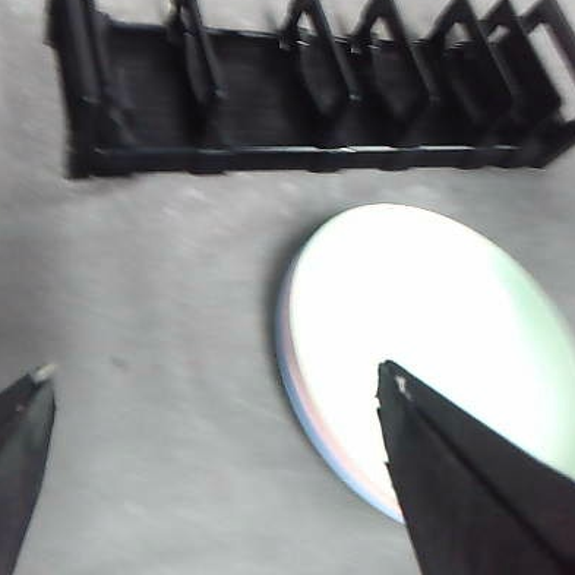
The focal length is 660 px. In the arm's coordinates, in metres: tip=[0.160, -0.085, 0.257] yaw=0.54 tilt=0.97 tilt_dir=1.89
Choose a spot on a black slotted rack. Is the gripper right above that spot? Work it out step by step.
Black slotted rack: at (188, 95)
Where the gripper would land: (65, 553)
Offset right in the picture ~ 0.048 m
Offset up in the picture ~ 0.284 m
Picture right, in the arm's axes = (cos(yaw), sin(yaw)) = (cos(0.54), sin(0.54)) = (0.858, 0.514)
Picture up, in the arm's axes = (-sin(yaw), cos(yaw)) = (-0.514, 0.858)
Move = offset right * picture right + offset up * picture up = 0.048 * (0.858, 0.514) + 0.284 * (-0.514, 0.858) = (-0.105, 0.268) m
Goal = tip + move = (0.160, -0.085) + (-0.105, 0.268) = (0.055, 0.183) m
Distance to move = sqrt((-0.105)**2 + 0.268**2) = 0.288 m
Lined up (within 0.02 m)? 0.288 >= 0.02, so no
